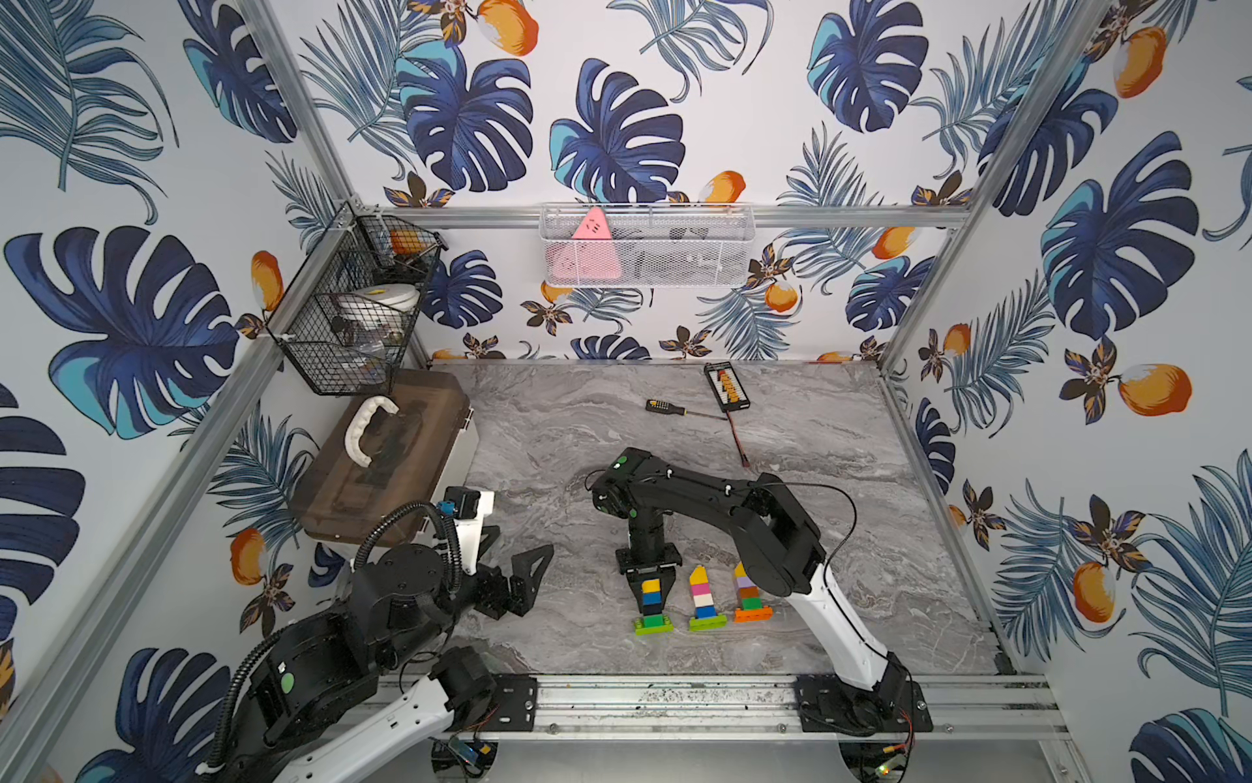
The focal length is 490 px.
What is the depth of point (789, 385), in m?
1.189
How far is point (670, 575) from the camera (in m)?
0.777
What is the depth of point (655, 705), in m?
0.770
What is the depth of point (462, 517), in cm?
51.6
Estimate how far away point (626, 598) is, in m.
0.867
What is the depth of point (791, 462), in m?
1.049
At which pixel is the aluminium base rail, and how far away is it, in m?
(631, 705), 0.772 m
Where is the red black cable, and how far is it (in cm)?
(732, 423), 111.1 cm
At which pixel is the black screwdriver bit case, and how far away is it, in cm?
(731, 394), 114.8 cm
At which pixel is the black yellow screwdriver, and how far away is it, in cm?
(651, 404), 111.7 cm
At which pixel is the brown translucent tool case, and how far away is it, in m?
(390, 448), 0.841 m
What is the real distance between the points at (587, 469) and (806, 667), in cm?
53.8
